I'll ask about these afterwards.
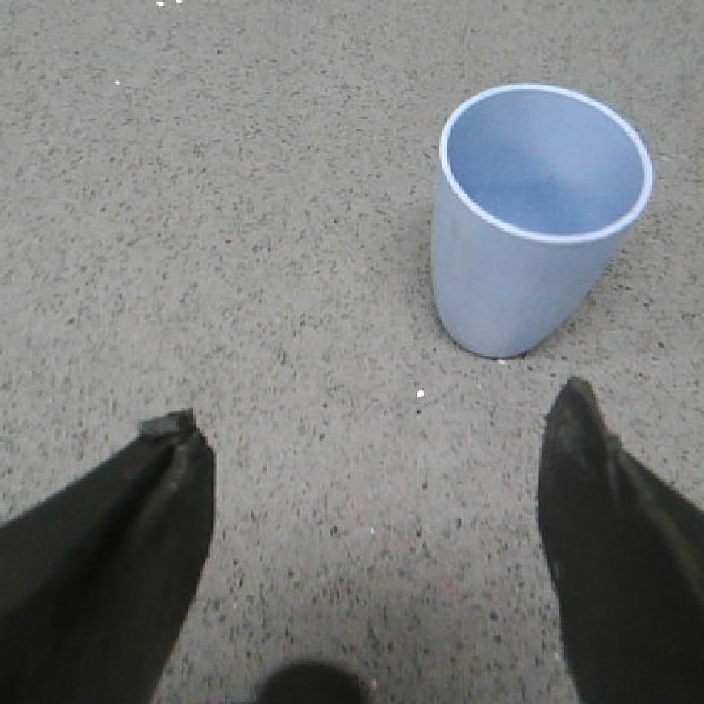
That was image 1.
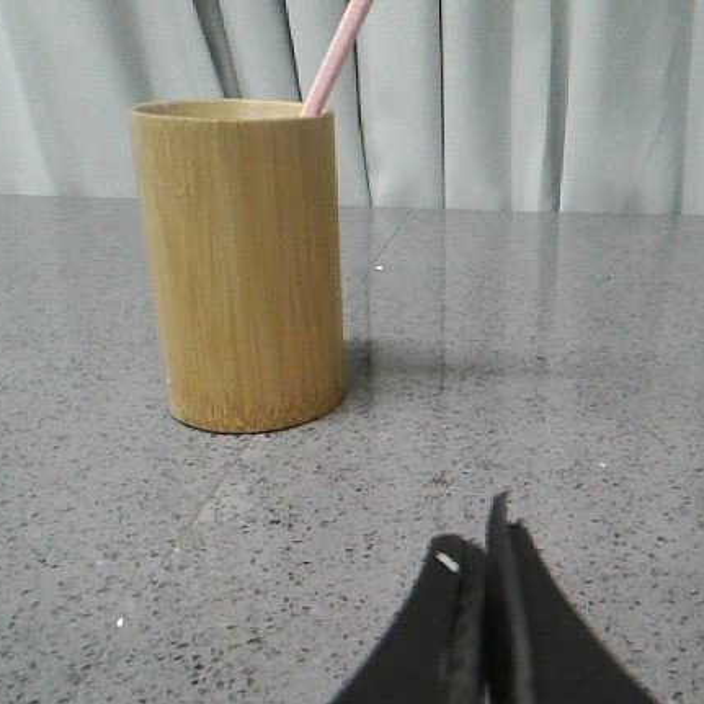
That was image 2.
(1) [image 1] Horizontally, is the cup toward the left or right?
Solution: Right
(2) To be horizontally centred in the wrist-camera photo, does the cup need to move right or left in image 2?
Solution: Right
